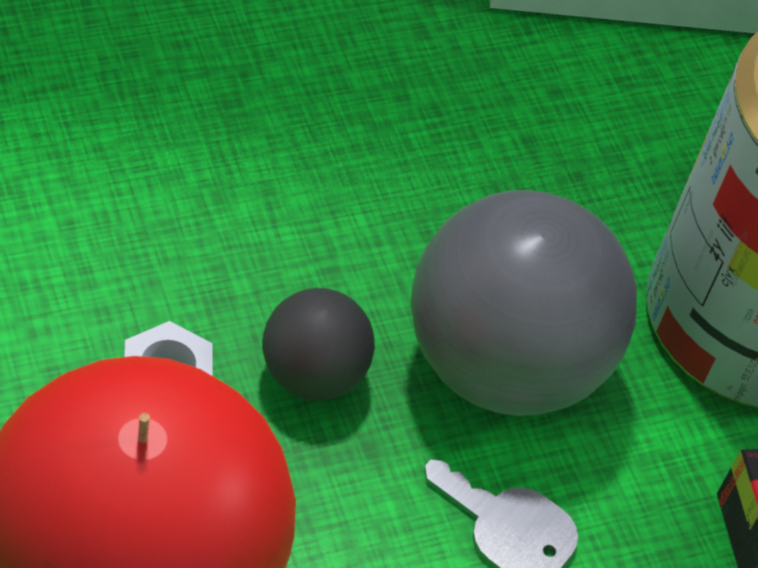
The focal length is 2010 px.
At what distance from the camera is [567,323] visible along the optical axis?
56.3cm

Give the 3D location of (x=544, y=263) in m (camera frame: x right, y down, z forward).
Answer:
(0.046, -0.006, 0.563)

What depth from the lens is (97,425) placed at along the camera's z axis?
19.70 inches

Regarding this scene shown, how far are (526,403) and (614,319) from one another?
1.38 inches

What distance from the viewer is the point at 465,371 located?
57.4 centimetres

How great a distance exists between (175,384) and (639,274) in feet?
0.638

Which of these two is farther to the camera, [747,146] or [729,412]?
[729,412]

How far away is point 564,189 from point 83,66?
0.165 m

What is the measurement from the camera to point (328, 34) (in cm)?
69.2

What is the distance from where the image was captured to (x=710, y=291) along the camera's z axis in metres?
0.594

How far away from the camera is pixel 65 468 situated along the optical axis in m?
0.495

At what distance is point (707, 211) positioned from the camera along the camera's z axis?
1.909 feet

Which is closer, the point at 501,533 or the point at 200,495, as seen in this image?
the point at 200,495

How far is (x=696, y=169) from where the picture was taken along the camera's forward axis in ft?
1.948

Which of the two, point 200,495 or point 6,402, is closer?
point 200,495

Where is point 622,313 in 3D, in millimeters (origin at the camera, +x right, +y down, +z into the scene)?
(70, 8, 575)

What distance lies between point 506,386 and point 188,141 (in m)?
0.150
